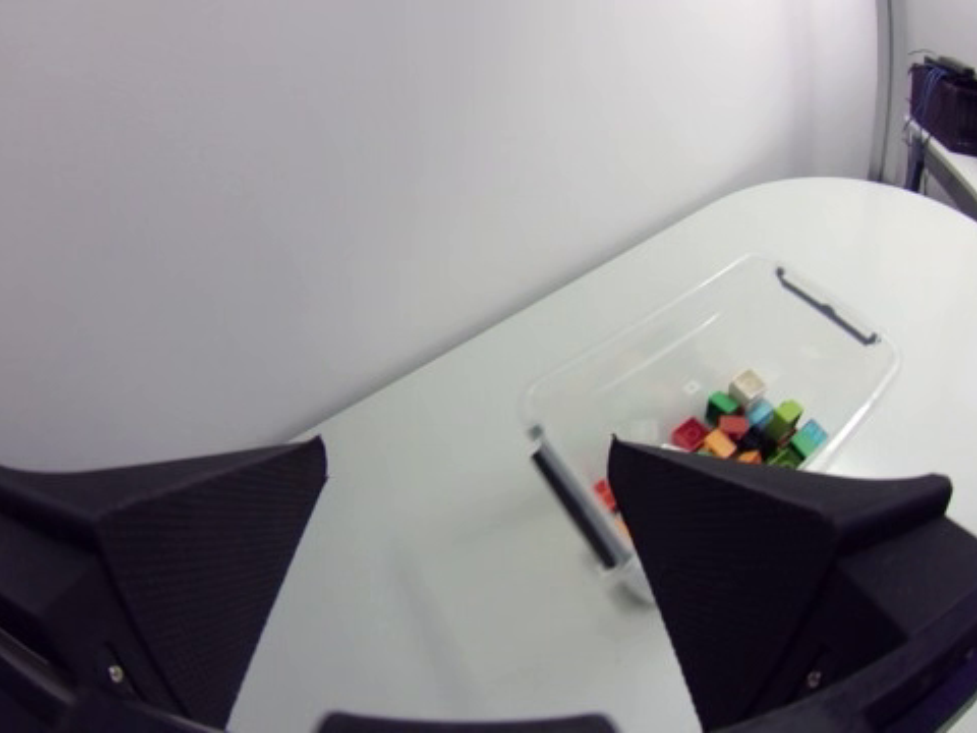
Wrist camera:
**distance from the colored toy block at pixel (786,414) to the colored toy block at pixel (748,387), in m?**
0.057 m

